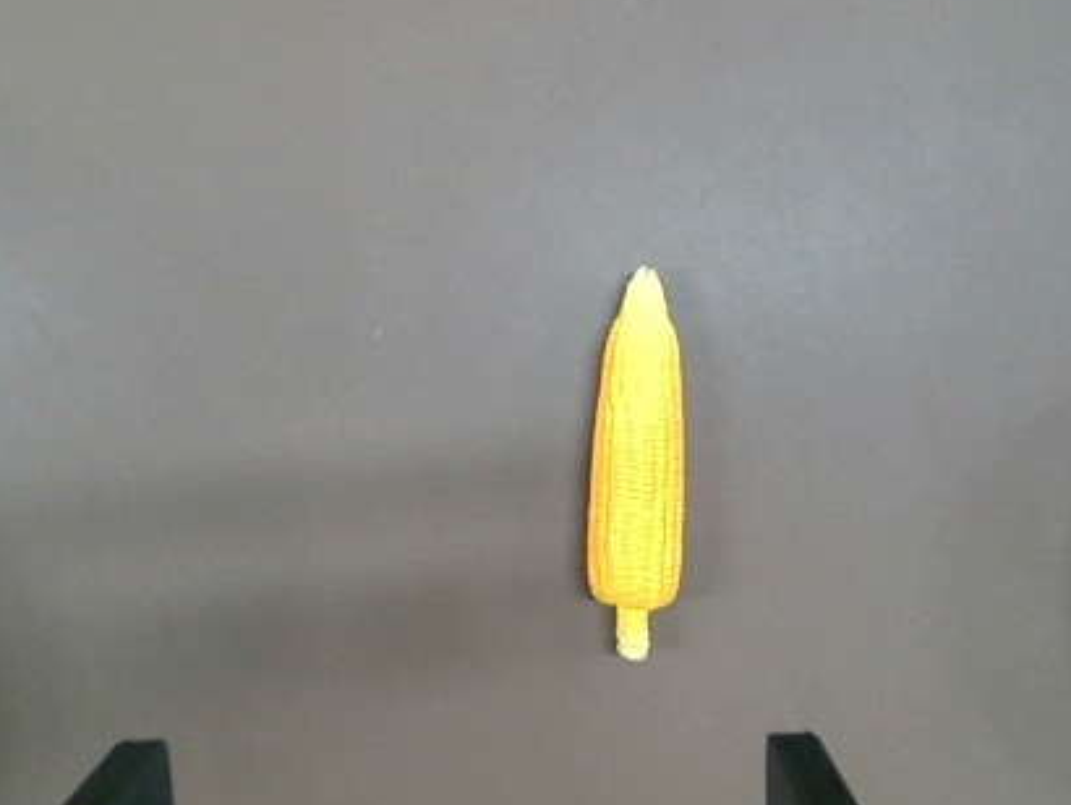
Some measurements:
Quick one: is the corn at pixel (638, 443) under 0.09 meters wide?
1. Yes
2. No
1
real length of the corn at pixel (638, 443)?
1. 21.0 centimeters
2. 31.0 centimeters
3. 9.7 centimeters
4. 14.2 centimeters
1
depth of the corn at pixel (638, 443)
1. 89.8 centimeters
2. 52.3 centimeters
2
